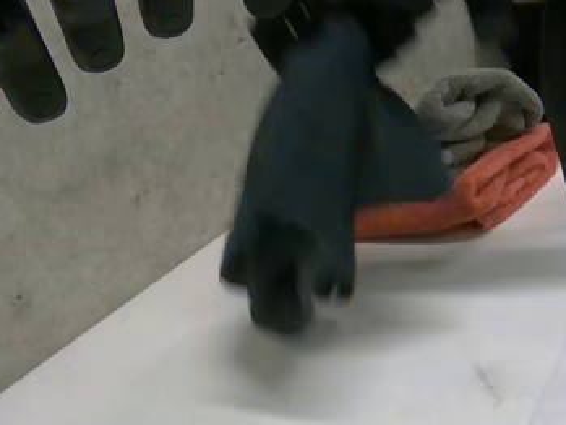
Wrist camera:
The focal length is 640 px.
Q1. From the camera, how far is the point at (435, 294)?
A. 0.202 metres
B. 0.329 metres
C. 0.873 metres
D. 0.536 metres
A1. D.

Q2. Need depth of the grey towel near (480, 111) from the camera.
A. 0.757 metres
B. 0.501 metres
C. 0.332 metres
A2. A.

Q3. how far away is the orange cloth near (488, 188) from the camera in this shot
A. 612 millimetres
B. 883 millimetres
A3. A.

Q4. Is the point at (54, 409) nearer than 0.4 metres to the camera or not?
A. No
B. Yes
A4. A.

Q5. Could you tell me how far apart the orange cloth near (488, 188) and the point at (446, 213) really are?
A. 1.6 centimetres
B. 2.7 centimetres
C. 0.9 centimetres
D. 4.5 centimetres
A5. D.

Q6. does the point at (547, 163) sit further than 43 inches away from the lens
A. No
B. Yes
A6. A.

